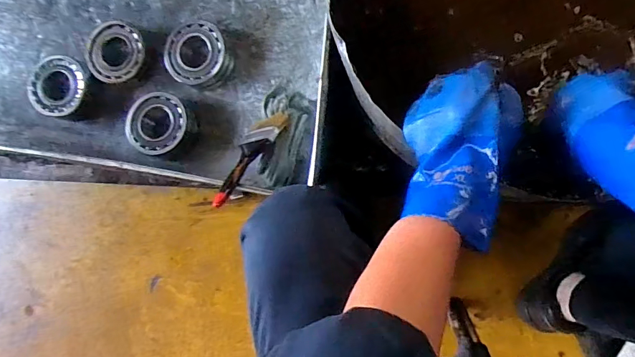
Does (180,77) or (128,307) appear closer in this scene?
(180,77)

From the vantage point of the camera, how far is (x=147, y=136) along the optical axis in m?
0.717

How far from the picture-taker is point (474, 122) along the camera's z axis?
1.280 ft

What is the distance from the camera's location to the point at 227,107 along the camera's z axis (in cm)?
73.9

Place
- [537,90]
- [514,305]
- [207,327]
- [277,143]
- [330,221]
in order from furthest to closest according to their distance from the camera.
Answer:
[207,327] → [514,305] → [277,143] → [537,90] → [330,221]

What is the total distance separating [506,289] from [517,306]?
34 mm

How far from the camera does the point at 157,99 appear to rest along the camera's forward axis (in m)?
0.730

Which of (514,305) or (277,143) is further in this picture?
(514,305)

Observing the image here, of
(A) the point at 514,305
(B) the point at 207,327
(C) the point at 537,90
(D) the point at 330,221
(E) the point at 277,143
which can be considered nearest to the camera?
(D) the point at 330,221

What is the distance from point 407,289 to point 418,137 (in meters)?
0.194

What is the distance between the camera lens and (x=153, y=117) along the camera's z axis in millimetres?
723

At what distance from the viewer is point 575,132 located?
1.307 ft

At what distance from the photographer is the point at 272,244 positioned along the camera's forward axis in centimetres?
35.6

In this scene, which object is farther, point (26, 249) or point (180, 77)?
point (26, 249)

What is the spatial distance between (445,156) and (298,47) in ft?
1.360

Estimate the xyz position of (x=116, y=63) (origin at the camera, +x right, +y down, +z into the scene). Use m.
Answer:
(-0.367, -0.210, 0.742)

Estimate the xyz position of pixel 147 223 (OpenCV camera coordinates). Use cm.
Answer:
(-36.7, 9.7, 88.0)

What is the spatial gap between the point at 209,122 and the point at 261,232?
0.467 meters

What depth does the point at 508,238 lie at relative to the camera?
753mm

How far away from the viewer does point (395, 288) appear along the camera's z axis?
0.274 meters

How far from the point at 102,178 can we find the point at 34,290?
289 millimetres

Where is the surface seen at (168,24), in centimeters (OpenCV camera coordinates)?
(-28.1, -29.1, 76.7)

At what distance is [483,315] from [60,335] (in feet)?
2.951
